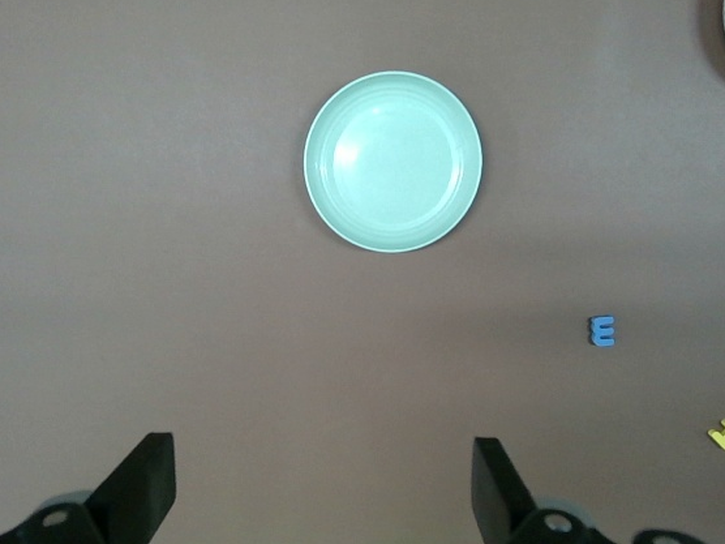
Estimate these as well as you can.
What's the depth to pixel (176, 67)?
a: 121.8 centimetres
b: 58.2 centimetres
b
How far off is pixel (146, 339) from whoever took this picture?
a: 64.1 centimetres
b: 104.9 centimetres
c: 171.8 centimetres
a
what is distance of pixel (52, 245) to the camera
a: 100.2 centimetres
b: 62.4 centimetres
b
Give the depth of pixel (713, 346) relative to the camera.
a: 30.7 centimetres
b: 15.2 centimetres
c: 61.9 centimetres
c
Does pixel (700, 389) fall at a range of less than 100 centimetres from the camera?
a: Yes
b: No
a
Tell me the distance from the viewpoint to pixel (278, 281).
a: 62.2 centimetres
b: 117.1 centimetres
a
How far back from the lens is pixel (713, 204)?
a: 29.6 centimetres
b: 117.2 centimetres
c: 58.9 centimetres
c
